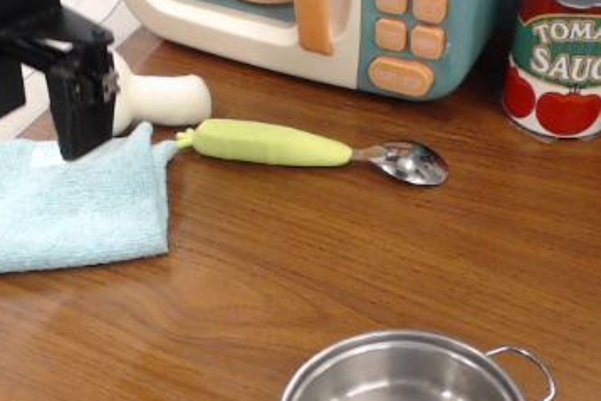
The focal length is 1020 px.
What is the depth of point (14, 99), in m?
0.508
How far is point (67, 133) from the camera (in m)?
0.460
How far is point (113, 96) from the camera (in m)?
0.466
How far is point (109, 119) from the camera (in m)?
0.475
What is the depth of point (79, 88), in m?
0.445
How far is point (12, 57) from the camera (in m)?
0.469
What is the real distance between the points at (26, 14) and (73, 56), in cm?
2.6
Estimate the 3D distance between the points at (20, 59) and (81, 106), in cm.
4.3
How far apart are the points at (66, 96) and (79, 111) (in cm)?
0.9
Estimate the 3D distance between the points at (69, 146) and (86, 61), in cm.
4.3
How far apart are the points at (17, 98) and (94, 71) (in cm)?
8.5
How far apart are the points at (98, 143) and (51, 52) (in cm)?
4.8
